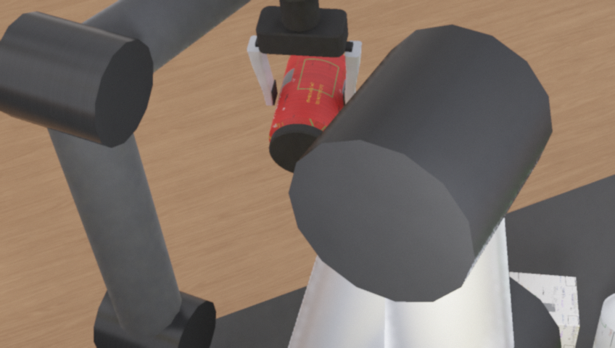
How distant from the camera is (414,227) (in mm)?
633

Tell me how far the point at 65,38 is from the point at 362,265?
37.1cm

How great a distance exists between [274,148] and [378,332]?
2.418 feet

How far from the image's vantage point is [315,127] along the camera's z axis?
1.434 meters

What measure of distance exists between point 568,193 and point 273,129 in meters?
0.401

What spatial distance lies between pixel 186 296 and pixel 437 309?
0.570 m

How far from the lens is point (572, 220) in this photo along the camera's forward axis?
1.524 m

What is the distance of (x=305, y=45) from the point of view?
138.9 cm

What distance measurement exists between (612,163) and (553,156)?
0.404 ft

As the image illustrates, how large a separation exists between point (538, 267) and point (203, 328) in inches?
17.57

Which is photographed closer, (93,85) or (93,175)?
(93,85)

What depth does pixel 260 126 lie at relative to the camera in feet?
8.733

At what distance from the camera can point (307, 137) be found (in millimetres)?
1431

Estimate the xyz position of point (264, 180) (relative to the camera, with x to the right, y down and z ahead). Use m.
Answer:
(-0.090, 0.014, 2.525)

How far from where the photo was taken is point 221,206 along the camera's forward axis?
8.089 feet

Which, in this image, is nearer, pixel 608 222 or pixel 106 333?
pixel 106 333

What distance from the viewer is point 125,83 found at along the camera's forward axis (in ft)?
3.091

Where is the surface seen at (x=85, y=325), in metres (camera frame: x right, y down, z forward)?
(-0.406, 0.277, 2.222)

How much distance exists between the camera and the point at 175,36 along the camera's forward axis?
1.036 metres

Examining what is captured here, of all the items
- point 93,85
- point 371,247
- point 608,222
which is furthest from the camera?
point 608,222

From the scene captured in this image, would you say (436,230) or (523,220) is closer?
(436,230)

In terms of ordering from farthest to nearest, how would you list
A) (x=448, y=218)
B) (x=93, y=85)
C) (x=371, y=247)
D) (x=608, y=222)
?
(x=608, y=222) > (x=93, y=85) > (x=371, y=247) > (x=448, y=218)

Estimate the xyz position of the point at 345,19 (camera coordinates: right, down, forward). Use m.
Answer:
(0.044, -0.177, 1.393)
